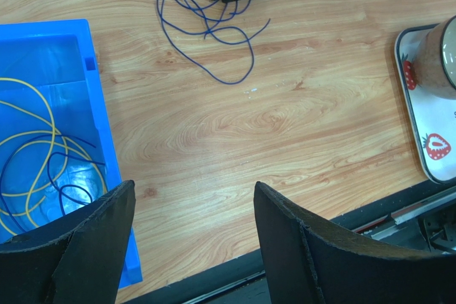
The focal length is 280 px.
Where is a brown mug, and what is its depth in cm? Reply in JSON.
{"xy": [437, 64], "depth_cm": 39.9}
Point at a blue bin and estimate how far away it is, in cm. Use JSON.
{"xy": [40, 52], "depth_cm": 23.1}
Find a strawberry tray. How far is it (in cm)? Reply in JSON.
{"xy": [435, 111], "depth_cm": 47.5}
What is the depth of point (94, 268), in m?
0.089
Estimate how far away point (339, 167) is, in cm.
41.7
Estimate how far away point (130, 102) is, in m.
0.335
